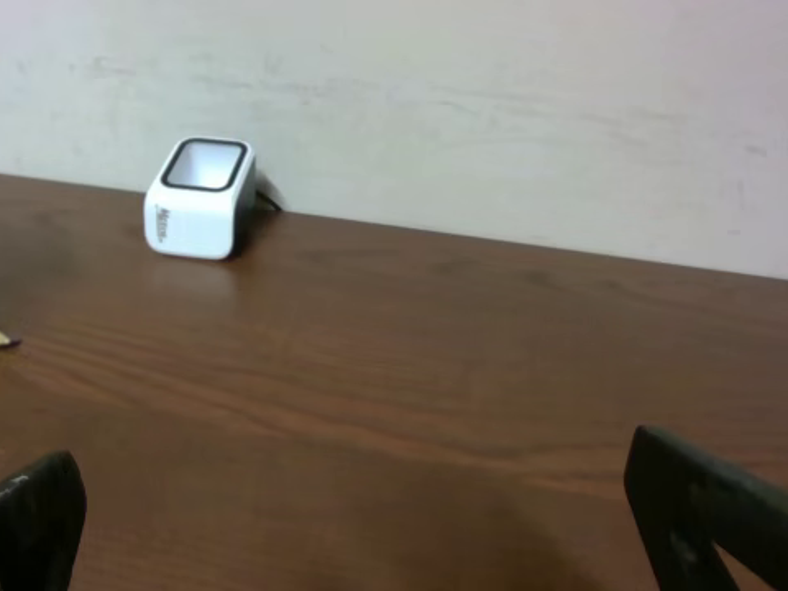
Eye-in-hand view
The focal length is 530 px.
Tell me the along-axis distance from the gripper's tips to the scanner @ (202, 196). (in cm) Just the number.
41.5
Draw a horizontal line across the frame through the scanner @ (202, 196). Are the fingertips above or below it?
below
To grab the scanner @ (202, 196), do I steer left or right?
left
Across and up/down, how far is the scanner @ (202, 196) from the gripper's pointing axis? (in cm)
left by 13.2, down by 5.2
